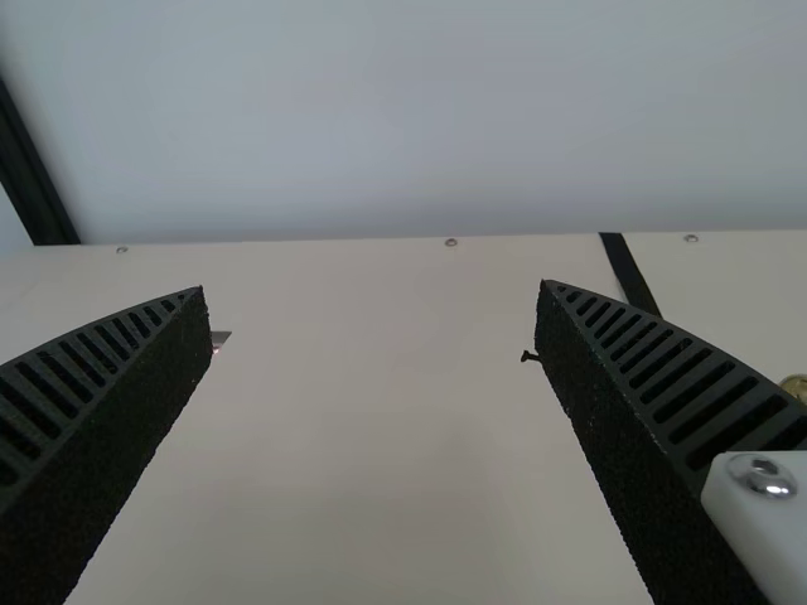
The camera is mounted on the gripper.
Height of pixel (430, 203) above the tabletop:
2.5 centimeters
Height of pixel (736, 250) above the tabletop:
0.0 centimeters
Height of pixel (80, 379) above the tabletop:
20.1 centimeters
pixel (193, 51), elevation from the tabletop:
22.3 centimeters
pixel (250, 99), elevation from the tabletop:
16.5 centimeters
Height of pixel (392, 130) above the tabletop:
11.6 centimeters
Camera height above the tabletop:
24.9 centimeters
